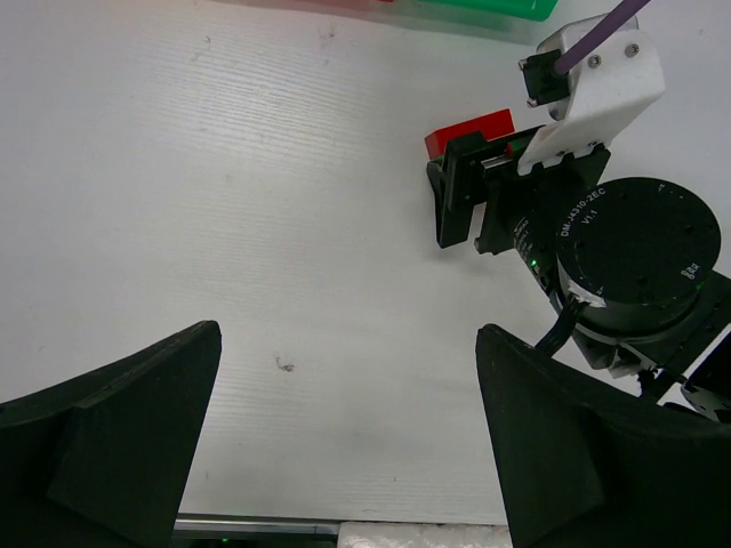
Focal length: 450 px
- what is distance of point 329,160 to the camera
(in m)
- about 0.365m
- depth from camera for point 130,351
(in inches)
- about 14.2in
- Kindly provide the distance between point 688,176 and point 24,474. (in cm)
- about 51.2cm
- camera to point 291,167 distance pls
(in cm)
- about 36.2cm
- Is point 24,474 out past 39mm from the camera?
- yes
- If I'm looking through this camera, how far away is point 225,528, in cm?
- about 39.0cm
